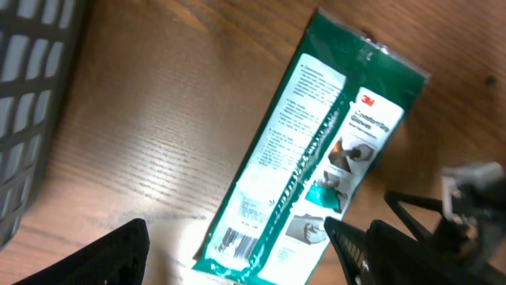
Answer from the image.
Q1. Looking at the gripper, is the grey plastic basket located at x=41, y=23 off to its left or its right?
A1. Left.

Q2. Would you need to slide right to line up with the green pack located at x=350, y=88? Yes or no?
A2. Yes.

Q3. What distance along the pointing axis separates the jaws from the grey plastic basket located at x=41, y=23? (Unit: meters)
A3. 0.097 meters.

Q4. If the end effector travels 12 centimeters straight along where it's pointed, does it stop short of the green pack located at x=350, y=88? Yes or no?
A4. Yes.

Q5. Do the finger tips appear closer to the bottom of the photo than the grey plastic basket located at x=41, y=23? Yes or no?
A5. Yes.

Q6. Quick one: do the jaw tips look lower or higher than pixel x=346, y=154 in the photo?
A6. Lower.

